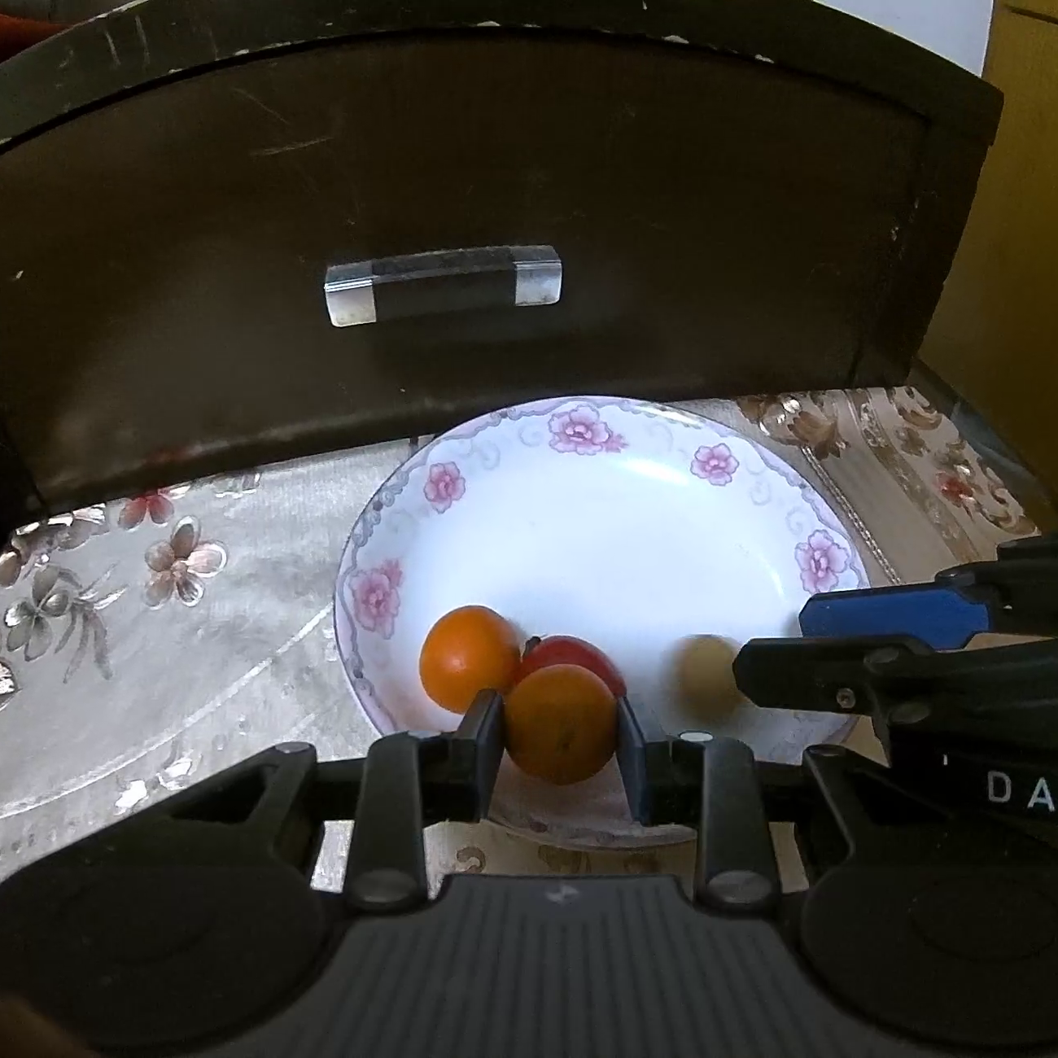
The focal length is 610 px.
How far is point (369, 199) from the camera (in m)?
0.185
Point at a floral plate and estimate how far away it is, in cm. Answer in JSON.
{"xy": [634, 526], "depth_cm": 24.0}
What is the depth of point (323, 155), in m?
0.167
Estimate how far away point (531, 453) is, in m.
0.248
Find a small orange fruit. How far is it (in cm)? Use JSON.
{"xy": [471, 648], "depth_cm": 17.5}
